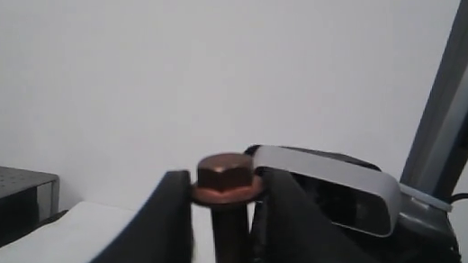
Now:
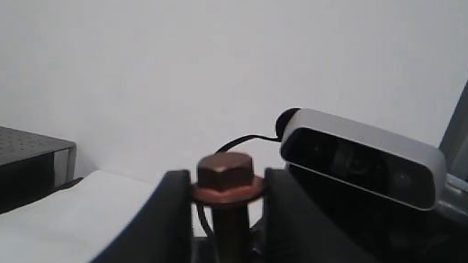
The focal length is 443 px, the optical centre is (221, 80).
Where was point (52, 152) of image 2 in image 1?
[35, 187]
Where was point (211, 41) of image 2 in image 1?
[188, 65]
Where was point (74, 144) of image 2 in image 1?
[56, 177]
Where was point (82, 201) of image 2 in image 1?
[67, 235]
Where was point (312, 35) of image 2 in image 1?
[286, 54]
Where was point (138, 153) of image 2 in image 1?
[122, 181]
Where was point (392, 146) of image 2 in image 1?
[351, 176]
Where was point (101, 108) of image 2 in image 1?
[82, 138]
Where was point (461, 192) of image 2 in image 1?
[428, 206]
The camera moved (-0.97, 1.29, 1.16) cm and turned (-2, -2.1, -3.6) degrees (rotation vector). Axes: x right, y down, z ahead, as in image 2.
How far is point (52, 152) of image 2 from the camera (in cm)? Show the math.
In image 1: (35, 187)
Lens distortion: small
Corrected for the turn = (35, 187) rotated by (2, 2.1, 3.6) degrees = (49, 158)
Disparity in y = 158 - 152 = 6 px, too small to triangulate
Estimated depth ≈ 85.5 cm
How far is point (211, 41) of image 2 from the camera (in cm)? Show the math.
In image 1: (188, 65)
Lens distortion: small
Corrected for the turn = (188, 65) rotated by (2, 2.1, 3.6) degrees = (206, 48)
Disparity in y = 48 - 41 = 7 px, too small to triangulate
Estimated depth ≈ 82.5 cm
